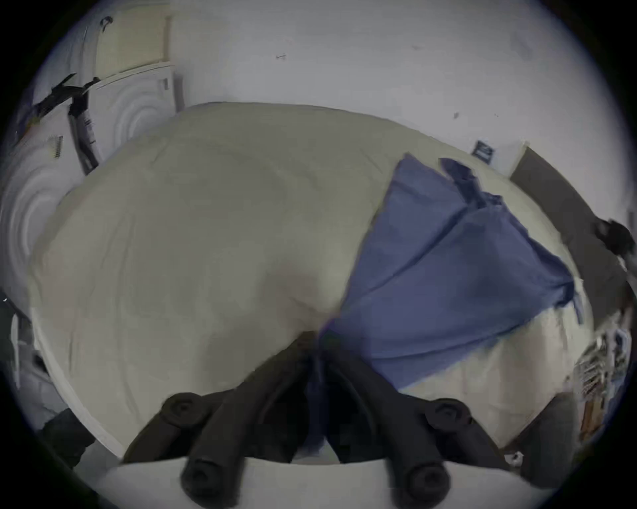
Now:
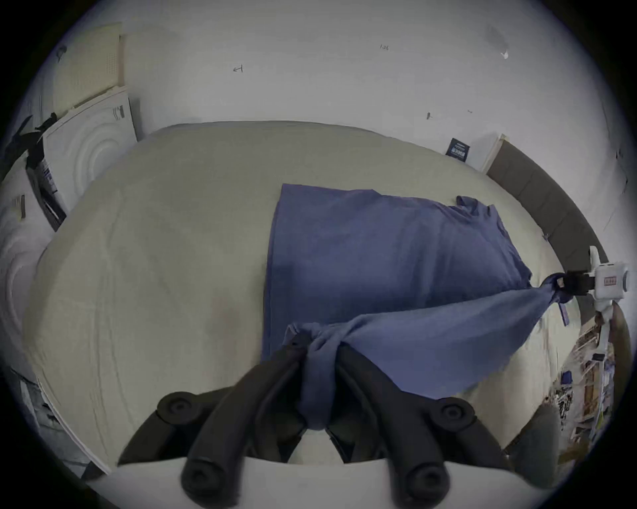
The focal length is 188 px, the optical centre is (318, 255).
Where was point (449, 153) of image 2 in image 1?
[474, 154]
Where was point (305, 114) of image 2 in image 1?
[339, 104]
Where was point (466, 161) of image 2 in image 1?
[490, 163]
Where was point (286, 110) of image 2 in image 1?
[322, 98]
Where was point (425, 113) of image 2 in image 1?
[452, 113]
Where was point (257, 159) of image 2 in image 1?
[298, 124]
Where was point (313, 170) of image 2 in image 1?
[347, 136]
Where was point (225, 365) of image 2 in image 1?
[251, 242]
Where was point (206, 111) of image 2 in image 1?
[246, 93]
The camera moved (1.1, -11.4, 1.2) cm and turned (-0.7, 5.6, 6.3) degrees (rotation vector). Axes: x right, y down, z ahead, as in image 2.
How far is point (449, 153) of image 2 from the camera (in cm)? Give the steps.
Same point in image 1: (474, 154)
Lens distortion: too large to triangulate
Depth: about 87.4 cm
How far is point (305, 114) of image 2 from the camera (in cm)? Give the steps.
Same point in image 1: (339, 104)
Lens distortion: too large to triangulate
Depth: about 73.9 cm
